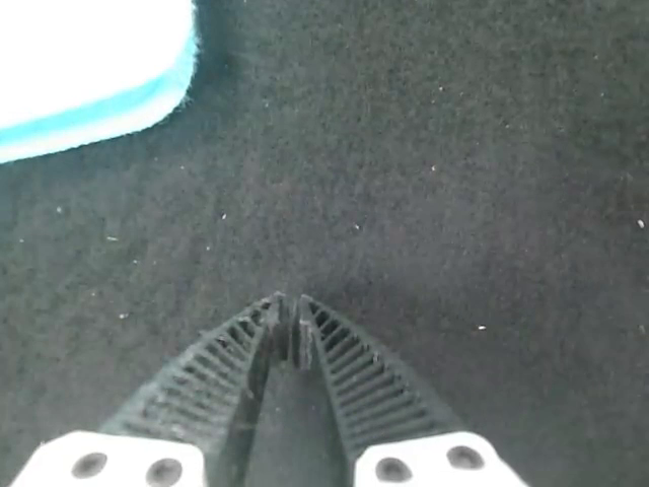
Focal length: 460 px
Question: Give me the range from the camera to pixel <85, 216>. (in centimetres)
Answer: Pixel <85, 216> sits about 14.5 cm away.

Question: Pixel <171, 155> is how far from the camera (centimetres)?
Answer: It's about 14.7 cm away.

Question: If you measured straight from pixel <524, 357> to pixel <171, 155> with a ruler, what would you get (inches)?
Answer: About 5.0 in apart.

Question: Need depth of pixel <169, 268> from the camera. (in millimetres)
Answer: 143 mm or so.

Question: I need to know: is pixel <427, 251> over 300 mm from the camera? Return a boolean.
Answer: false

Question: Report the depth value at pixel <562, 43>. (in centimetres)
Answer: It's 15.1 cm away.

